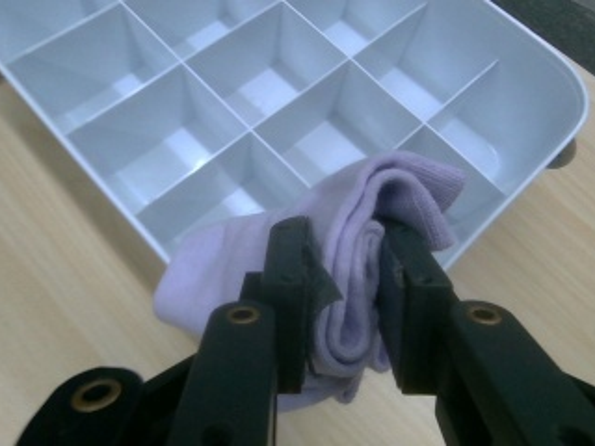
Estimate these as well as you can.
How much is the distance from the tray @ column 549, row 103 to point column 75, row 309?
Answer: 309 mm
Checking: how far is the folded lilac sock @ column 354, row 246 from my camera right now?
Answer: 87 mm
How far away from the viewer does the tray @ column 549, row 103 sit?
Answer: 238 mm
